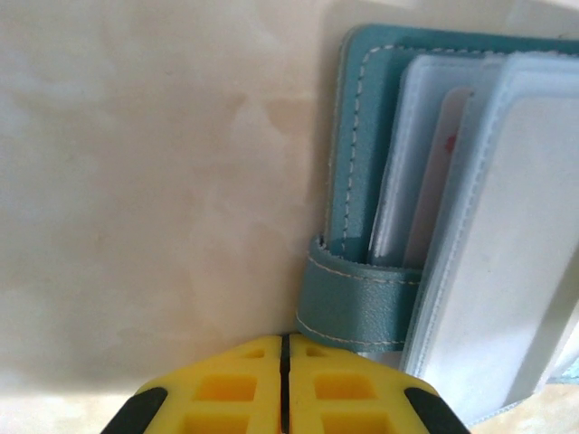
Query: Please give distance of the spot at pixel 414,236 from the spot at pixel 194,344. In mm, please.
Result: 53 mm
Query: Depth of the spot at pixel 354,395 from the viewer? In mm, please.
Result: 71 mm
Query: Camera distance of the spot at pixel 414,236? In mm, please.
Result: 70 mm
Query: Where along the depth axis is the spot at pixel 199,274, counting from the camera? In mm, please.
Result: 72 mm
Query: What's the distance to the spot at pixel 108,212 from the camera position? In mm, please.
Result: 63 mm
Query: does the spot at pixel 458,348 exceed 100 mm in distance from the camera
Yes or no?
Result: no
Query: How far away does the spot at pixel 194,344 sit from the point where this was shot? In mm, please.
Result: 79 mm
Query: Camera-to-spot at pixel 78,203 range? In mm, please.
Result: 61 mm
